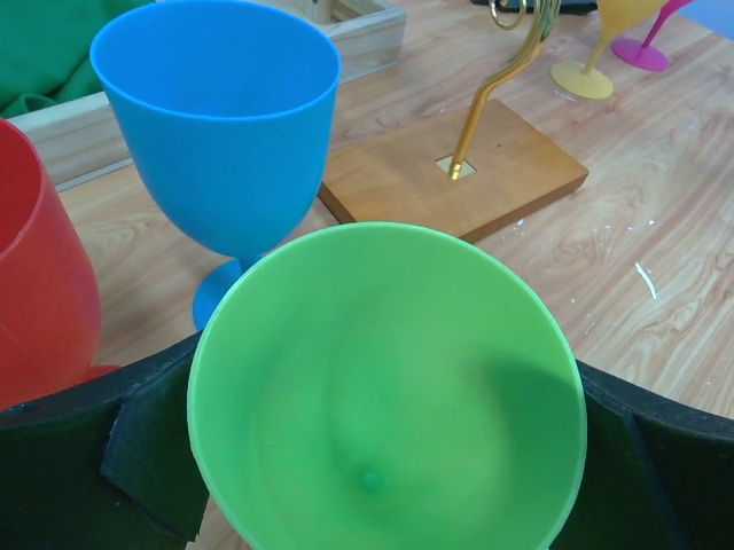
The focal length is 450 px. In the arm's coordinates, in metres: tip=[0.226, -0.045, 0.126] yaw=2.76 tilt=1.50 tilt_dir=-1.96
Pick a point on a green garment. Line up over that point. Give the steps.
Green garment: pixel (47, 34)
Where the gripper would land: (371, 334)
Gap right in the image ≈ -0.244 m
Gap up in the image ≈ 0.261 m
Image right, in the arm's axes = (cos(yaw), sin(yaw)) = (cos(2.76), sin(2.76)) = (-0.928, 0.372)
Image up, in the arm's axes = (-sin(yaw), cos(yaw)) = (-0.372, -0.928)
Move = gap right × image right + gap up × image up = -0.244 × (-0.928, 0.372) + 0.261 × (-0.372, -0.928) = (0.129, -0.333) m
Target = tip + move = (0.226, -0.045) + (0.129, -0.333) = (0.355, -0.378) m
Distance to move = √(0.129² + (-0.333)²) = 0.357 m
Lined up already (within 0.02 m)? 0.357 ≥ 0.02, so no
